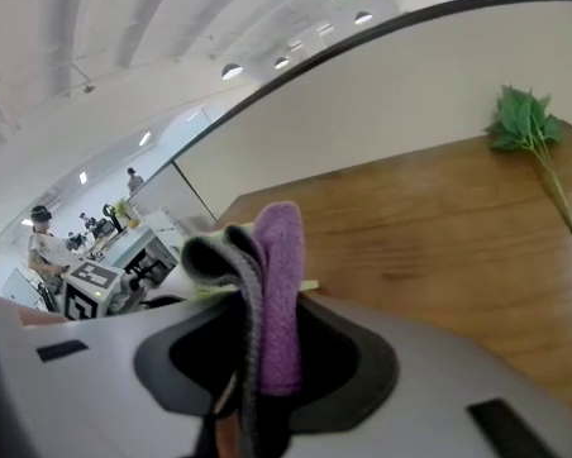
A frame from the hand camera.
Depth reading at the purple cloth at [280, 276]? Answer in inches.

approx. 4.1 inches

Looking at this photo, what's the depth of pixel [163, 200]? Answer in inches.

approx. 41.7 inches

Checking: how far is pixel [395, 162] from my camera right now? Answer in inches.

approx. 14.8 inches

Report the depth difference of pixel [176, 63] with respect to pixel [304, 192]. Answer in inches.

approx. 101.7 inches

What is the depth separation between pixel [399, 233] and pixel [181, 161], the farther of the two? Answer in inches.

approx. 18.4 inches

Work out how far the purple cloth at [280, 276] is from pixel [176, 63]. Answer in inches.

approx. 216.5 inches

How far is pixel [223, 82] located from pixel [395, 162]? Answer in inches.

approx. 224.8 inches

